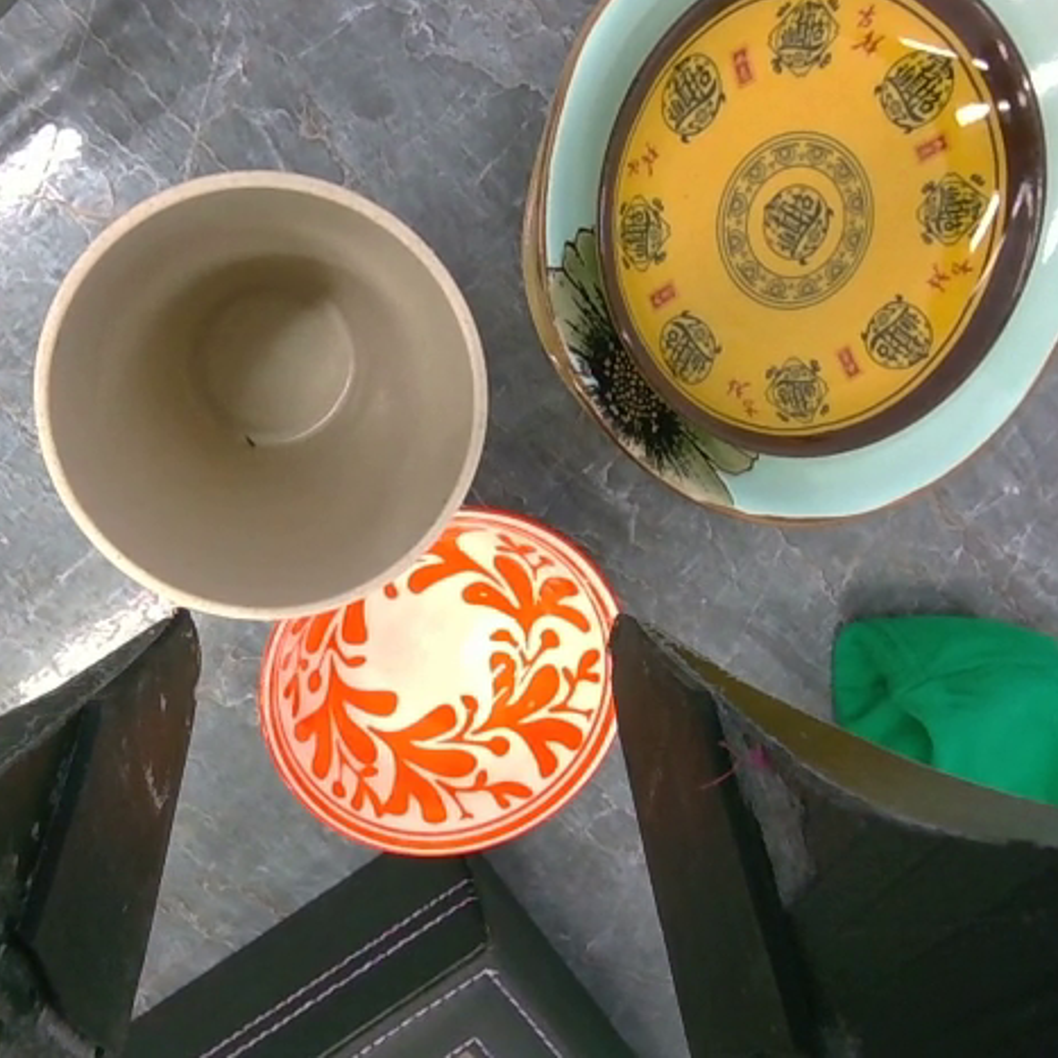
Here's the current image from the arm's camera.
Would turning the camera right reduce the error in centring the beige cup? no
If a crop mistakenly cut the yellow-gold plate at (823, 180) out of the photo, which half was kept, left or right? left
